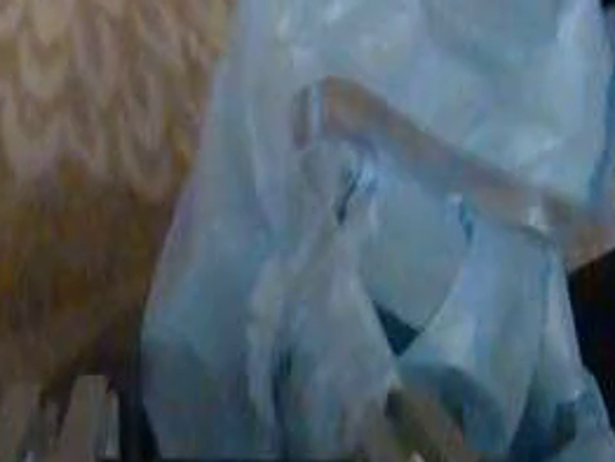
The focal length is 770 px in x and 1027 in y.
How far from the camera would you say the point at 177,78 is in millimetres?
609

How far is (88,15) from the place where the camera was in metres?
0.57

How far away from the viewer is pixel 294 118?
0.827 feet

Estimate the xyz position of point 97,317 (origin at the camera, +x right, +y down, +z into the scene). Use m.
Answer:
(-0.140, 0.044, 0.501)

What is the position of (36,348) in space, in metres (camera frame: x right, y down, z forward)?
(-0.170, 0.056, 0.467)

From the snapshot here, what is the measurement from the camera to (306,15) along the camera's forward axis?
264 millimetres

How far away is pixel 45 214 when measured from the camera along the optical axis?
1.627 feet

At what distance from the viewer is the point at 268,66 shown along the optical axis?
25.4cm

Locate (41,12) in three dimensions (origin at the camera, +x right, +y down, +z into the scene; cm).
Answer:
(-19.8, -12.2, 54.1)

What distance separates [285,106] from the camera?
9.93 inches

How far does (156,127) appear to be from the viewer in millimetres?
579

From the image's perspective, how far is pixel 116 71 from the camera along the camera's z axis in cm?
57.0
